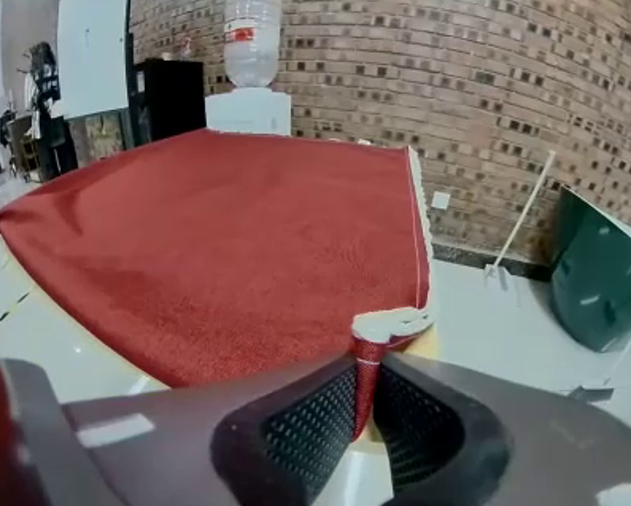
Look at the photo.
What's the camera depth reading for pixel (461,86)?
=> about 82.8 cm
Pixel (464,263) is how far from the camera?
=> about 130.6 cm
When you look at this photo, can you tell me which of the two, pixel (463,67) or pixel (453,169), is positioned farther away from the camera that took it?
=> pixel (453,169)
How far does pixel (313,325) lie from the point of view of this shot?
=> about 15.1 cm
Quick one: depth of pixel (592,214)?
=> about 58.4 cm
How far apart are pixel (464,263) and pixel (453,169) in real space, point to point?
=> about 60.6 cm
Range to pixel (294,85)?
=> about 113.6 cm
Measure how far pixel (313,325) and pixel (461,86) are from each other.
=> about 124.4 cm
